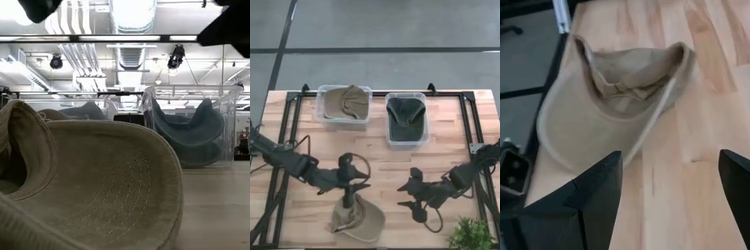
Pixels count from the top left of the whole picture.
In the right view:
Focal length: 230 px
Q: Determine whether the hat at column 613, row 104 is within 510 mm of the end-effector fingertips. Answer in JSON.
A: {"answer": true}
